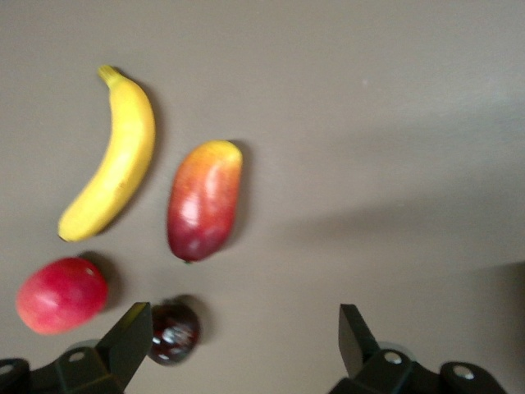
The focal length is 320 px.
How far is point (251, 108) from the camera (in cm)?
32.0
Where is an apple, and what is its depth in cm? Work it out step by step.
Position in the image: (62, 295)
Endpoints: (45, 265), (76, 327)
Apparent size = sqrt((76 - 45)^2 + (327 - 265)^2) = 69 px
Real size: about 7.0 cm
Distance from the camera = focal length * real size / apparent size = 320 * 7.0 / 69 = 32.5 cm
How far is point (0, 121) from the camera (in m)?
0.357
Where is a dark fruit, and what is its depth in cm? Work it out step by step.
Position in the image: (175, 323)
Endpoints: (172, 364), (177, 302)
Apparent size = sqrt((177 - 172)^2 + (364 - 302)^2) = 62 px
Real size: about 5.9 cm
Distance from the camera = focal length * real size / apparent size = 320 * 5.9 / 62 = 30.5 cm
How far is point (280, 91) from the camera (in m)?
0.314
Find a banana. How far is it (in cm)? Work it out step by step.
Position in the image: (117, 178)
Endpoints: (93, 236), (133, 81)
Apparent size = sqrt((133 - 93)^2 + (236 - 81)^2) = 160 px
Real size: about 16.7 cm
Distance from the camera = focal length * real size / apparent size = 320 * 16.7 / 160 = 33.4 cm
